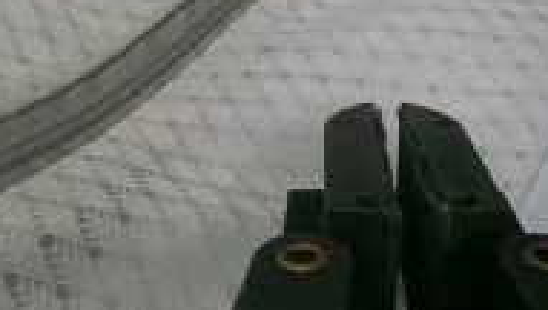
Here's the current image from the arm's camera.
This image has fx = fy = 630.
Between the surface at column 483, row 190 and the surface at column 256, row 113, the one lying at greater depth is the surface at column 256, row 113.
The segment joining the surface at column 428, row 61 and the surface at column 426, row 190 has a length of 5.3 centimeters.
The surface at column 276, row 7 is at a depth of 13.2 centimeters.
